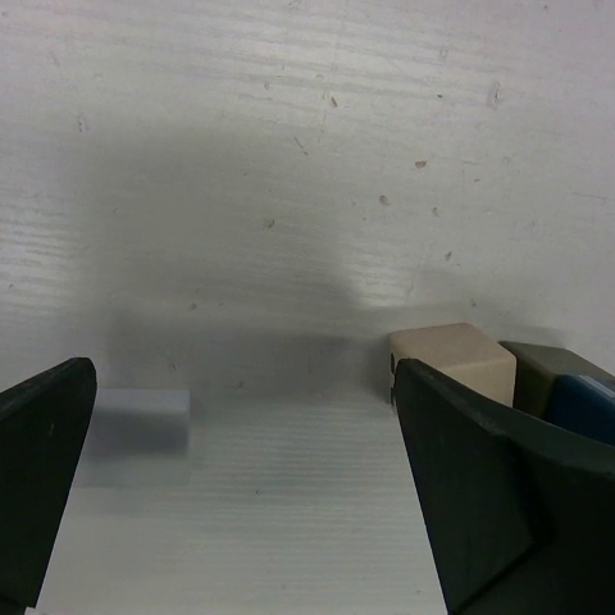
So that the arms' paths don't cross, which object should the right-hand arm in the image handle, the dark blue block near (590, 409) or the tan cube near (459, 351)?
the dark blue block
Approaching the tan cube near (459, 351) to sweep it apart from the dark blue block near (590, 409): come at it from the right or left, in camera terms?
right
